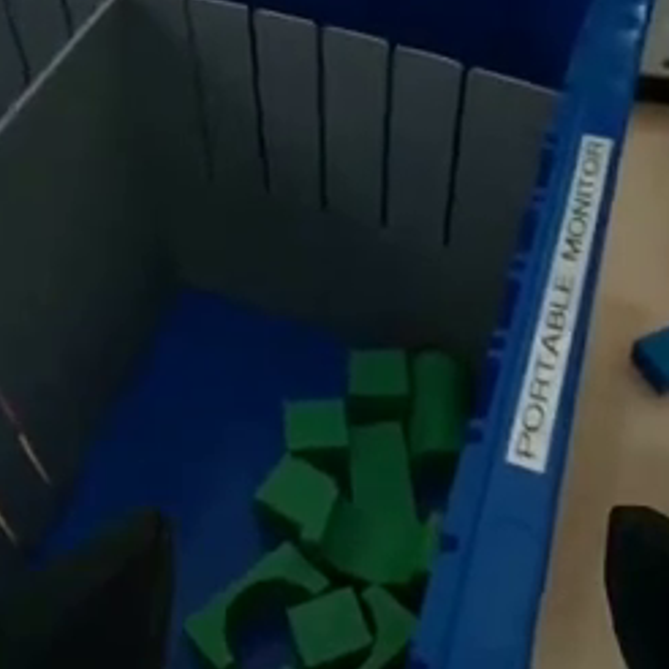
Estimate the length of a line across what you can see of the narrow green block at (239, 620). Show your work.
True size ≈ 6.1 cm
Endpoints: (201, 655), (306, 560)
Size in the image = √((306 − 201)² + (655 − 560)²) = 142 px
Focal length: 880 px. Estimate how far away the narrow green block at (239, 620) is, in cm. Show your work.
Distance = focal length × true size ÷ size in the image = 880 × 6.1 ÷ 142 = 37.8 cm
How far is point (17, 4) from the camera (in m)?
0.405
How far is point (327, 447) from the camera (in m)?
0.425
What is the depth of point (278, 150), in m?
0.413
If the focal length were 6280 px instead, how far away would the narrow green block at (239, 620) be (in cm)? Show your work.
Distance = focal length × true size ÷ size in the image = 6280 × 6.1 ÷ 142 = 269.8 cm
